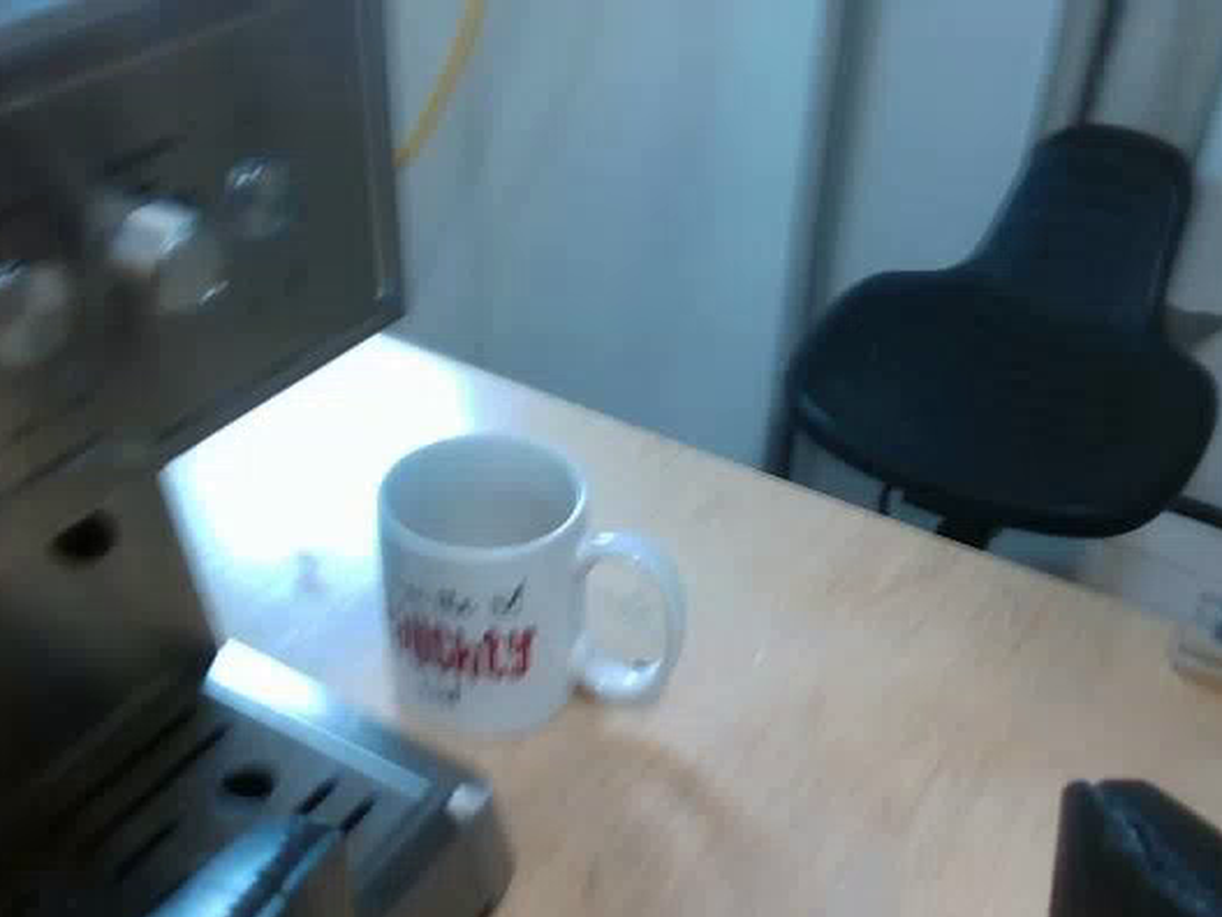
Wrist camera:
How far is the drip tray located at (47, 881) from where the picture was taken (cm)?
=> 42.7 centimetres
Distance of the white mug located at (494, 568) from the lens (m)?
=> 0.504 metres
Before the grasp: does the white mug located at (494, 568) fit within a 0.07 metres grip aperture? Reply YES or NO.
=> NO
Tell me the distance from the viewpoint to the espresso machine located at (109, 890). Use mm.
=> 426 millimetres
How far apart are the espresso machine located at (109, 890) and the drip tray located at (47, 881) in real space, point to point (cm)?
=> 1.9 centimetres
